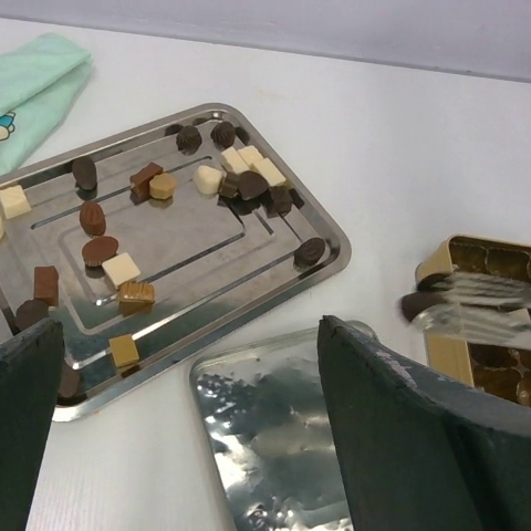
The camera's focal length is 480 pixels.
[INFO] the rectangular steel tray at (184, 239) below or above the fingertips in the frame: Above.
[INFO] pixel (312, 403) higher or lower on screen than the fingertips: Lower.
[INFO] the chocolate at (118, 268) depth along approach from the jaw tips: 0.20 m.
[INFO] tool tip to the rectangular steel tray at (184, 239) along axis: 0.25 m.
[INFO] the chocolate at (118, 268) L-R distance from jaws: Left: 0.07 m.
